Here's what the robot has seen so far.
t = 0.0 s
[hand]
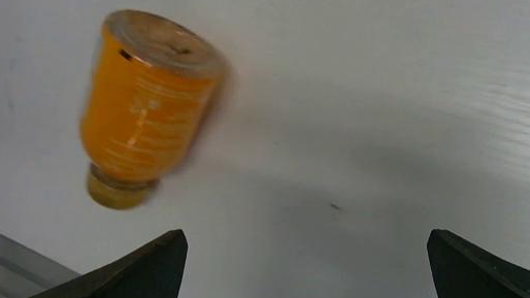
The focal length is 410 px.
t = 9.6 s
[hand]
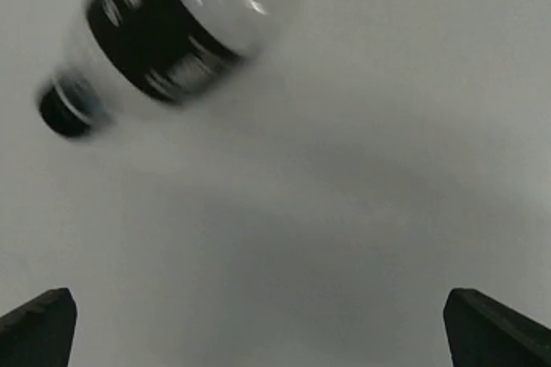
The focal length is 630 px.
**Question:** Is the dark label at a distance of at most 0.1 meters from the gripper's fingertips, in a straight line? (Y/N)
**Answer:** N

